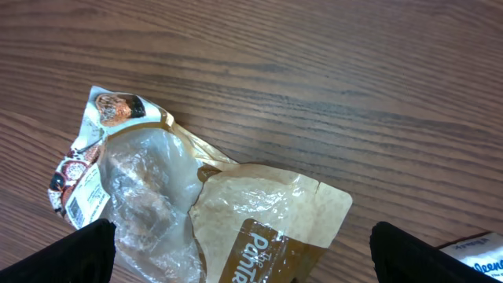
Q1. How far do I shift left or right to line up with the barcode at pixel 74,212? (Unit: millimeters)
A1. The left/right gap between the gripper fingers and the barcode at pixel 74,212 measures 140 mm left.

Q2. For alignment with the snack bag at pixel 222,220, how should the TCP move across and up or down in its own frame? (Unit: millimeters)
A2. To center the snack bag at pixel 222,220 on the tool axis, the gripper moves 20 mm left and 61 mm down.

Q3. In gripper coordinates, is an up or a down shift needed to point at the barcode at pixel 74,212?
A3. In gripper coordinates, pointing straight at the barcode at pixel 74,212 requires the gripper to move down.

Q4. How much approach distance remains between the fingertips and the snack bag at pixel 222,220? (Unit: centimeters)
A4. The gripper's remaining advance to be level with the snack bag at pixel 222,220 is 7 cm.

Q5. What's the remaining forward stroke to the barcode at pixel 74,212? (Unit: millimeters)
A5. Moving straight along its axis, the tool tip reaches the level of the barcode at pixel 74,212 after 86 mm.

